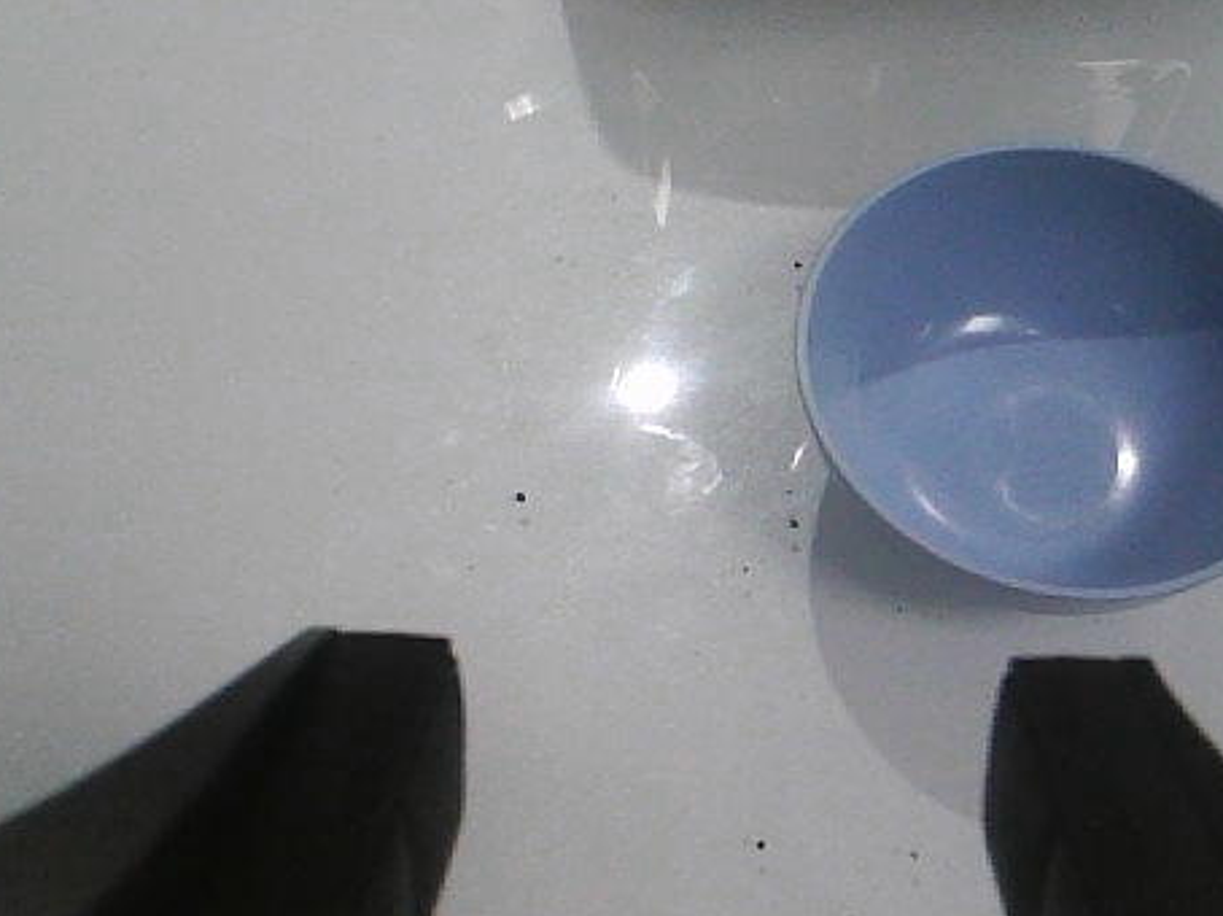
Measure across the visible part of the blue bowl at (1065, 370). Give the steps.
Physical span ≈ 12.1 cm
Opposite edges: (967, 570), (1163, 177)
Span in the image = √((1163 − 967)² + (570 − 177)²) = 439 px
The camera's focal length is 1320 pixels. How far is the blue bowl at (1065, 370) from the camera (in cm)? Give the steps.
Depth = focal length × physical span / span in the image = 1320 × 12.1 / 439 = 36.4 cm
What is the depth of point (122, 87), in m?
0.449
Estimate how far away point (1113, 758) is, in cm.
9.7
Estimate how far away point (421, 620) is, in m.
0.358
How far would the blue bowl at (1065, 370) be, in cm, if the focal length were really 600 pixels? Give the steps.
Depth = focal length × physical span / span in the image = 600 × 12.1 / 439 = 16.5 cm
